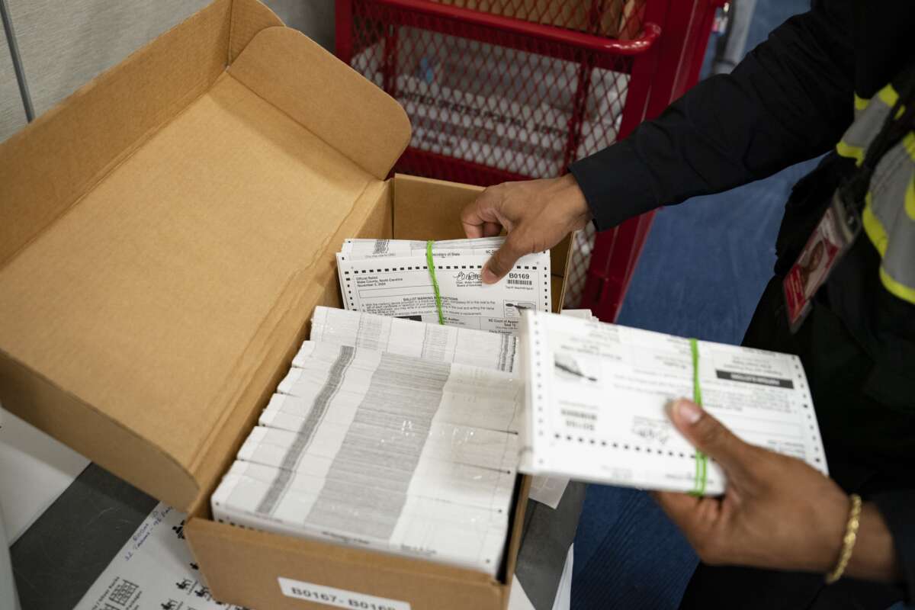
**What distance is the ballot paper at (381,454) from the camera at (metres)? Format: JSON**
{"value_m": 0.731}

**I wonder if the black sleeve cuff at (614,184) is further away from the camera than the white paper stack at (633,394). Format: JSON**
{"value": true}

**At what distance from the camera does the gold bracelet appear (metres)? Format: JSON**
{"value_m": 0.628}

**Tell me how far into the scene the id badge sits, measured from the camera. Report lengths in metres. Format: JSON**
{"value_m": 0.734}

